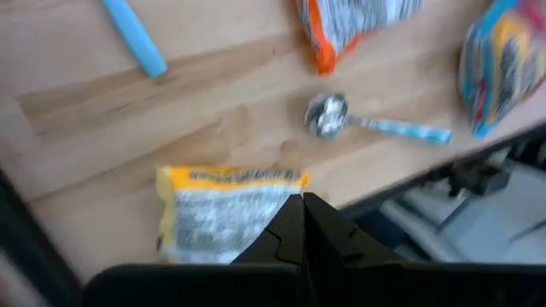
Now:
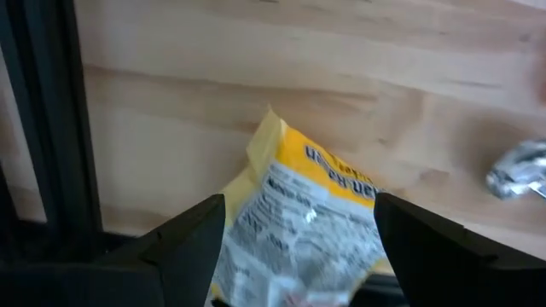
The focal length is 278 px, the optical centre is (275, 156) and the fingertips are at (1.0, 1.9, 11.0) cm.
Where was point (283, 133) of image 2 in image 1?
[169, 175]
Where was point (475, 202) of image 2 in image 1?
[322, 147]
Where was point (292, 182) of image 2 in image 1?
[191, 198]
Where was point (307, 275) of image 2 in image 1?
[236, 243]
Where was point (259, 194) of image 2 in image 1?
[176, 214]
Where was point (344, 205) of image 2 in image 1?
[234, 193]
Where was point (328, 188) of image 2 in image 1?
[218, 189]
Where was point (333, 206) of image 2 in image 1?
[227, 197]
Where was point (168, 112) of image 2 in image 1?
[99, 199]
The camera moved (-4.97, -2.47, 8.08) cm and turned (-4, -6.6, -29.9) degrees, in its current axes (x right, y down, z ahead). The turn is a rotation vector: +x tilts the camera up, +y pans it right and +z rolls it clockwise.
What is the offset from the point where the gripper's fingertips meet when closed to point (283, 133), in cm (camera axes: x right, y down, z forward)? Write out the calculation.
In image 1: (169, 175)
Lens distortion: small
Without the rotation = (169, 175) rotated by (4, 6.6, 29.9) degrees = (212, 110)
Parallax in x = 212 − 283 = -71 px
Pixels from centre = 212 − 275 = -63 px
Depth = (focal length × move right − pixels from centre × move ahead) / parallax = (278 × (-4.97) − (-63) × 8.08) / (-71) = (-1381.66 − (-509.04)) / (-71) = -872.62 / (-71) = 12.3 cm
Right of the camera = (x − centre x) × depth / focal length = (283 − 275) × 12.3 / 278 = 0.4 cm
Down from the camera = (y − centre y) × depth / focal length = (133 − 156) × 12.3 / 278 = -1.0 cm
Offset = (right, down, depth) − fingertips = (0.4, -1.0, 12.3) − (1.0, 1.9, 11.0) = (-0.6, -2.9, 1.3) cm
Would closing now pinch that exact spot? no
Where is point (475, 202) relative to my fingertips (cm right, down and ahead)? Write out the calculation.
In image 1: (322, 147)
Lens distortion: small
Without the rotation = (322, 147) rotated by (4, 6.6, 29.9) degrees = (358, 162)
Parallax in x = 358 − 475 = -117 px
Pixels from centre = 358 − 275 = 83 px
Depth = (focal length × move right − pixels from centre × move ahead) / parallax = (278 × (-4.97) − 83 × 8.08) / (-117) = (-1381.66 − 670.64) / (-117) = -2052.3 / (-117) = 17.5 cm
Right of the camera ≈ 12.8 cm
Down from the camera ≈ 3.0 cm
Offset = (right, down, depth) − fingertips = (12.8, 3.0, 17.5) − (1.0, 1.9, 11.0) = (11.8, 1.1, 6.5) cm
Would closing now pinch that exact spot? no
